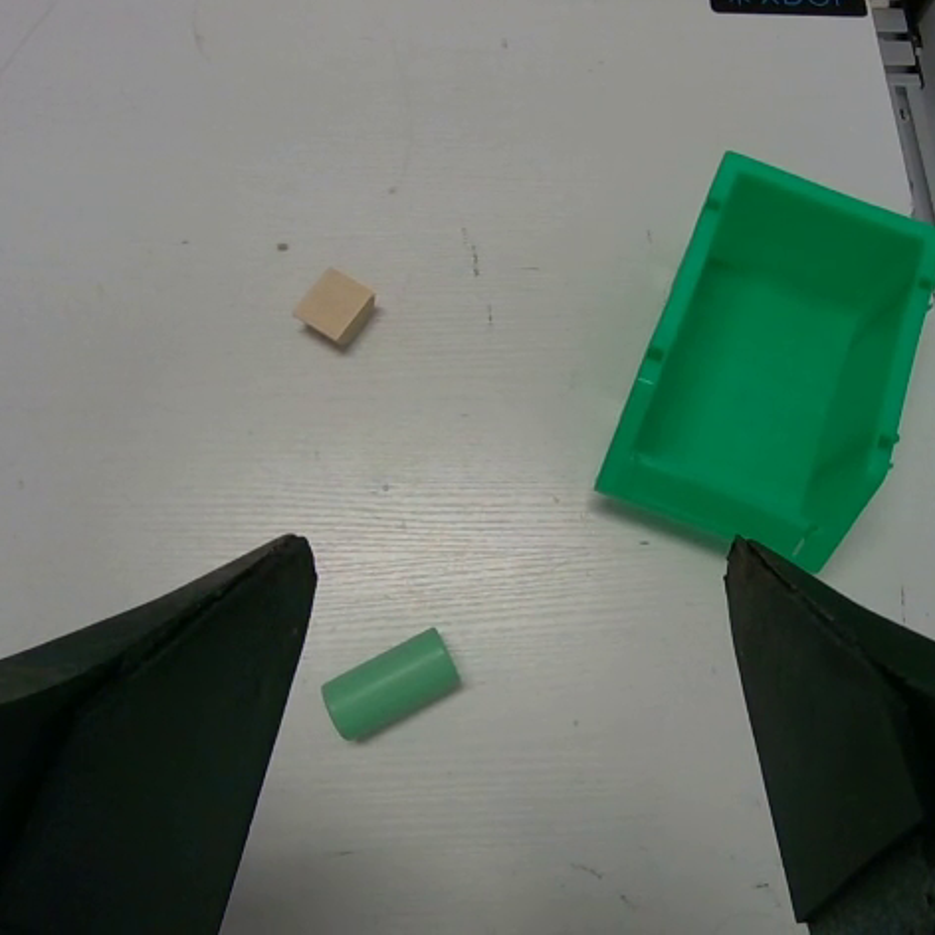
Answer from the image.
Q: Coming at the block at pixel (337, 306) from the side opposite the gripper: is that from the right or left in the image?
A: left
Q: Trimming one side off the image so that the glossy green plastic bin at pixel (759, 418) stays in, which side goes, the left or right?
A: left
